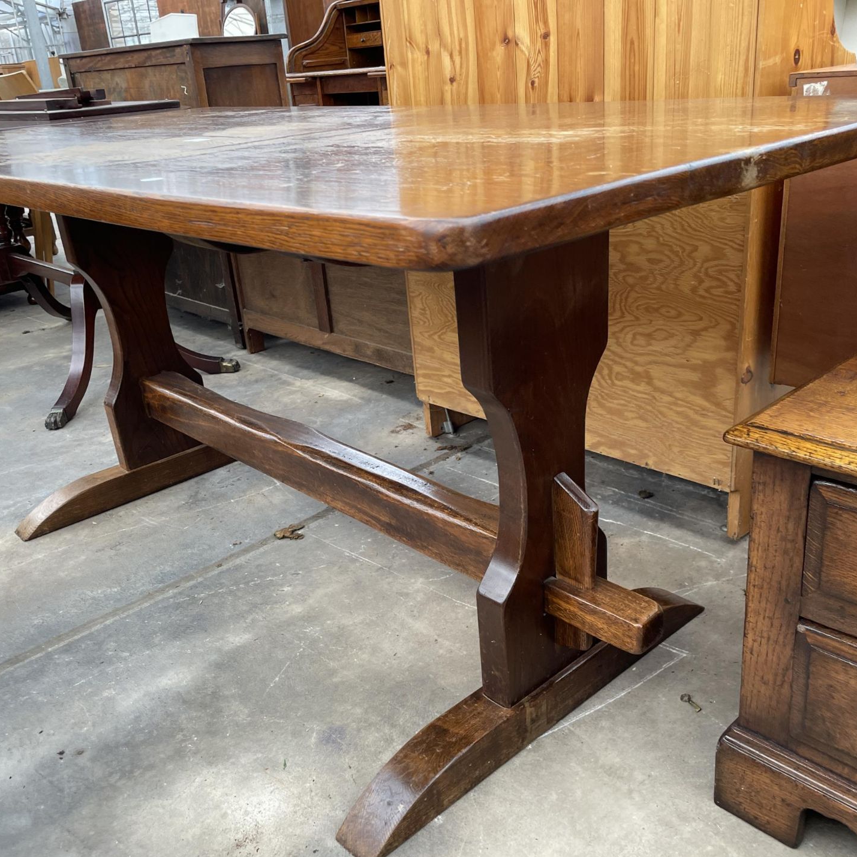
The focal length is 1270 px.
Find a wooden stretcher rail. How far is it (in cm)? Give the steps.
Location: (396, 505)
Opposite edges: (142, 386), (662, 630)
Span in the image = sqrt((662 - 142)^2 + (630 - 386)^2) = 574 px
Real span: about 99.0 cm
Depth = focal length * real span / span in the image = 1270 * 99.0 / 574 = 219.0 cm
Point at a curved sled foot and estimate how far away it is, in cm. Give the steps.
Location: (116, 489)
Opposite edges: (17, 528), (228, 456)
Span in the image = sqrt((228 - 17)^2 + (528 - 456)^2) = 223 px
Real span: about 49.3 cm
Depth = focal length * real span / span in the image = 1270 * 49.3 / 223 = 280.8 cm
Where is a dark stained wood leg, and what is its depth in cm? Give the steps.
Location: (531, 434)
Opposite edges: (514, 704), (545, 251)
Span in the image = sqrt((545 - 514)^2 + (704 - 251)^2) = 454 px
Real span: about 66.9 cm
Depth = focal length * real span / span in the image = 1270 * 66.9 / 454 = 187.1 cm
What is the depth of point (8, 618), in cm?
241.6
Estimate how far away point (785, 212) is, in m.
2.26
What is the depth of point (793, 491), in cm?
167.9
